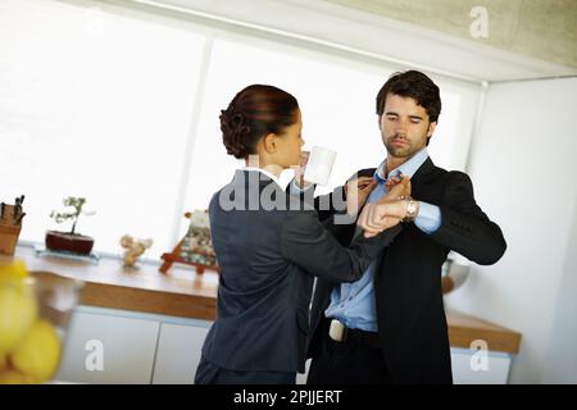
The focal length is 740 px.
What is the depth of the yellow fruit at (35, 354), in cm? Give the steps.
Edge pixels: (53, 326), (17, 372)
Physical span ≈ 6.8 cm
Span in pixels = √((53 - 17)² + (372 - 326)²) = 58 px
Depth = focal length · physical span / span in pixels = 740 · 6.8 / 58 = 86.8 cm
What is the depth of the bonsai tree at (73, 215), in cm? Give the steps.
Edge pixels: (69, 196), (69, 254)
Physical span ≈ 24.8 cm
Span in pixels = 254 - 196 = 58 px
Depth = focal length · physical span / span in pixels = 740 · 24.8 / 58 = 316.4 cm
